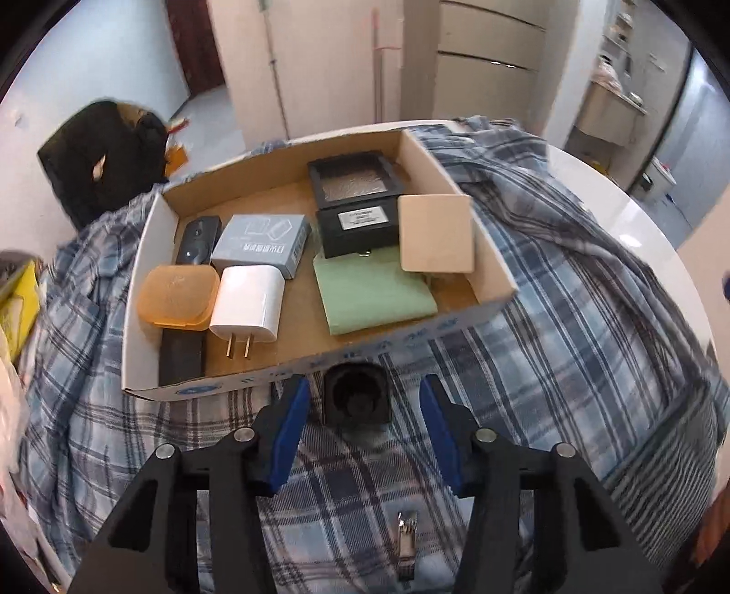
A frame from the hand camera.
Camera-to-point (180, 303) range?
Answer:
5.9 in
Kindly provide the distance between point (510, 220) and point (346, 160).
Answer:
6.2 in
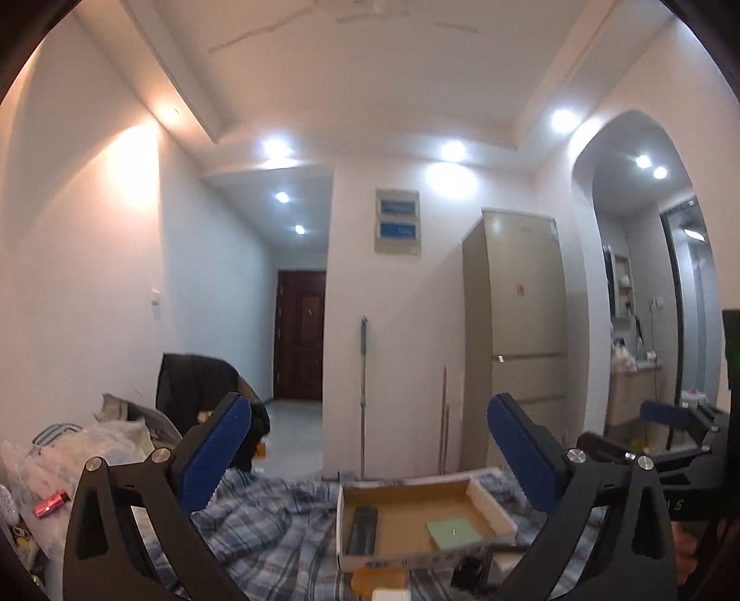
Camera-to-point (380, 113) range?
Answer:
67.8 in
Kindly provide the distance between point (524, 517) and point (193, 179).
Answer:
112.4 in
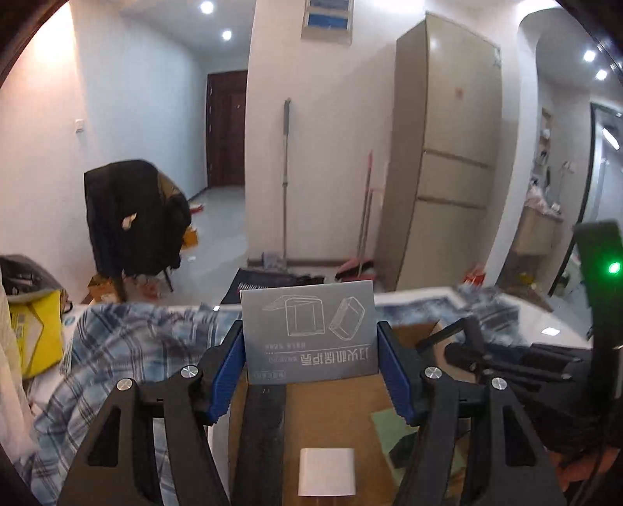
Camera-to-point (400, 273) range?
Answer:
52.6 in
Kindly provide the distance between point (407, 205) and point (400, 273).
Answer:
15.7 in
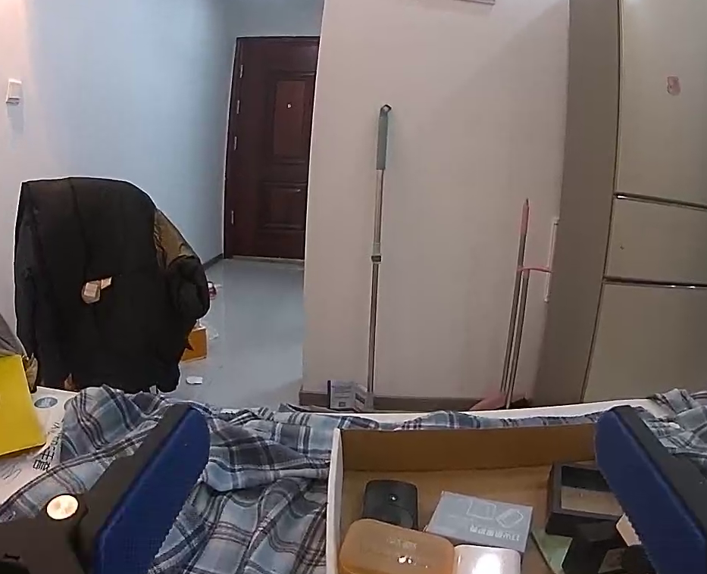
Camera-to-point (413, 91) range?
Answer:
62.5 in
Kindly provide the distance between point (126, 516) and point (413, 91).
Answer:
67.5 in
